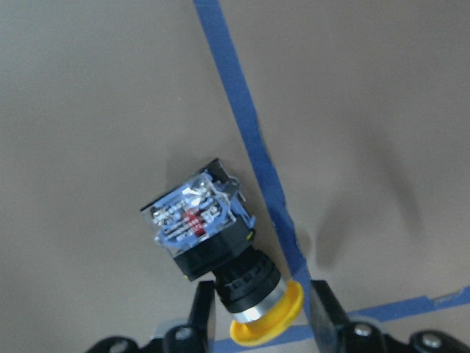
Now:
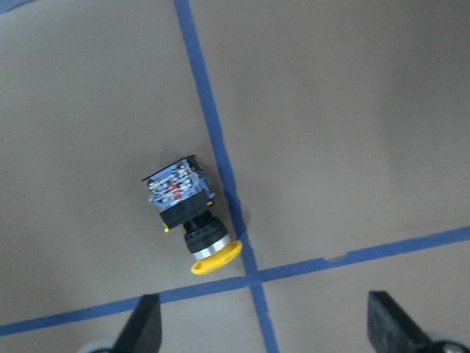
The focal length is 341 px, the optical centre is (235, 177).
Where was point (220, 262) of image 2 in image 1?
[277, 328]
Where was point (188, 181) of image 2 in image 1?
[213, 207]
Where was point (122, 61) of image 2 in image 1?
[91, 21]
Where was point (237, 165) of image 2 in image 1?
[286, 168]
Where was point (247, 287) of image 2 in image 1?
[311, 340]
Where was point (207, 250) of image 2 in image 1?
[255, 309]
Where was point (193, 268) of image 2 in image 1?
[233, 333]
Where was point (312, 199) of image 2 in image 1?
[408, 212]
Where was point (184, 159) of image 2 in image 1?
[203, 172]
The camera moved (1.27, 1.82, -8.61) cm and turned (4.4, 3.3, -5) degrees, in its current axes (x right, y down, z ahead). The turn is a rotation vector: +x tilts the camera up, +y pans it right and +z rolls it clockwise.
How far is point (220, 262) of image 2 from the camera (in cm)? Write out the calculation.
In image 1: (277, 328)
Lens distortion: small
Without the rotation = (277, 328) rotated by (-4.4, -3.3, 5) degrees = (244, 362)
Shift in y = 362 - 262 = 100 px
Pixels from centre = 362 - 177 = 185 px
Depth = (focal length * move down - pixels from centre * move ahead) / shift = (341 * 1.82 - 185 * (-8.61)) / 100 = (620.62 - (-1592.85)) / 100 = 2213.47 / 100 = 22.1 cm
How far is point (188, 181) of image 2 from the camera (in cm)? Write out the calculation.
In image 1: (213, 207)
Lens distortion: small
Without the rotation = (213, 207) rotated by (-4.4, -3.3, 5) degrees = (189, 231)
Shift in y = 231 - 181 = 50 px
Pixels from centre = 231 - 177 = 54 px
Depth = (focal length * move down - pixels from centre * move ahead) / shift = (341 * 1.82 - 54 * (-8.61)) / 50 = (620.62 - (-464.94)) / 50 = 1085.56 / 50 = 21.7 cm
